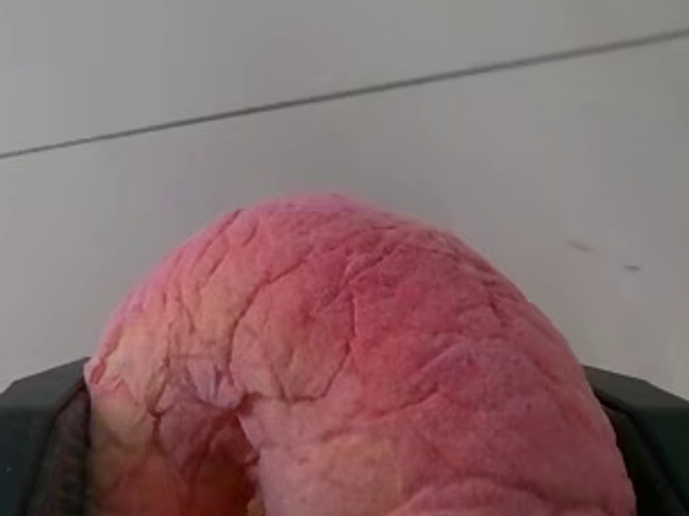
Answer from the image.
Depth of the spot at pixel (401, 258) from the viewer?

It's about 0.079m away.

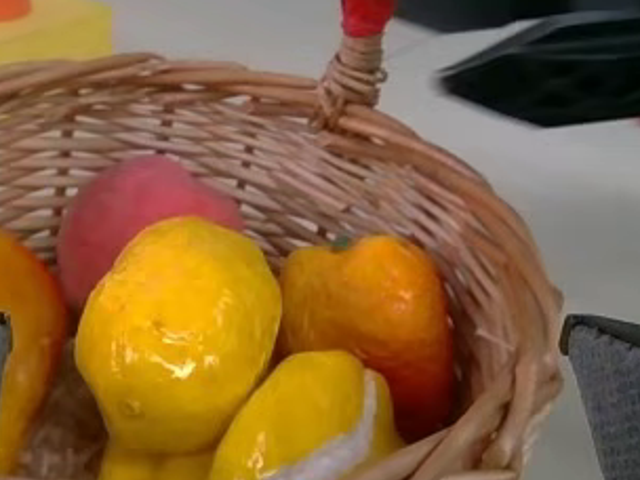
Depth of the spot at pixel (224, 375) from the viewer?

It's about 0.197m away.

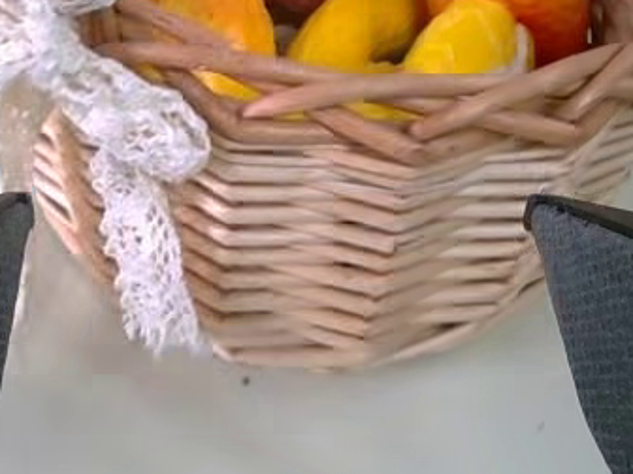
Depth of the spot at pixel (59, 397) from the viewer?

It's about 0.196m away.

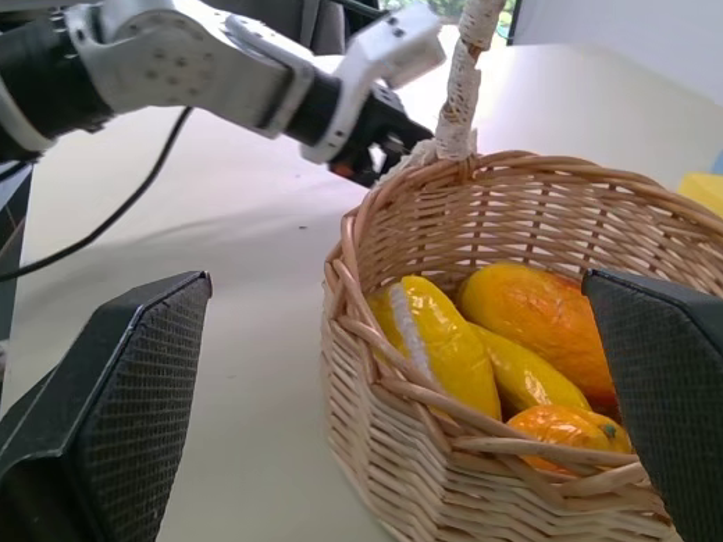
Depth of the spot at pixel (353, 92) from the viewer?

It's about 0.310m away.

